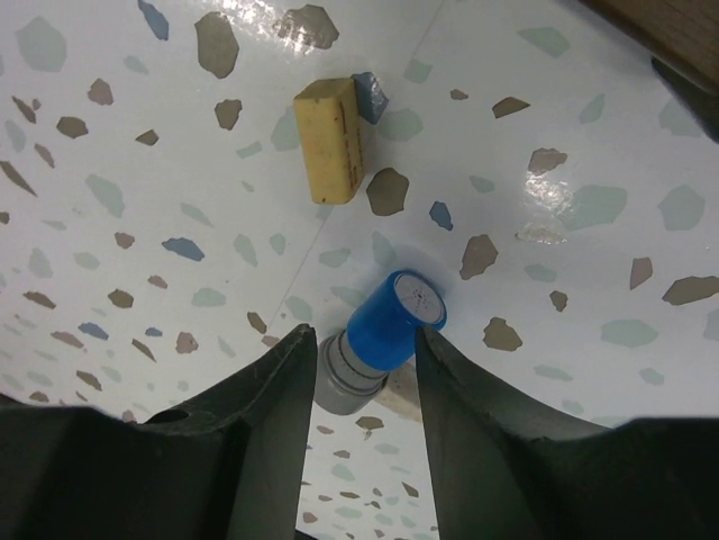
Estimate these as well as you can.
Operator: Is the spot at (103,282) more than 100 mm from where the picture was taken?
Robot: yes
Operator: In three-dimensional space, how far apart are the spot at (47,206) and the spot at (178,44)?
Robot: 110 mm
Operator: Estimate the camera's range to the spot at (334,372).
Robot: 179 mm
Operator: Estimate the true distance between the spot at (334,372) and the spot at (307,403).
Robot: 55 mm
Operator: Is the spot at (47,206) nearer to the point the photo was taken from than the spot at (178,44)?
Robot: no
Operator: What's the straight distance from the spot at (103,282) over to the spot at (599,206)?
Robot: 223 mm
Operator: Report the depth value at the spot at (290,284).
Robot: 192 mm
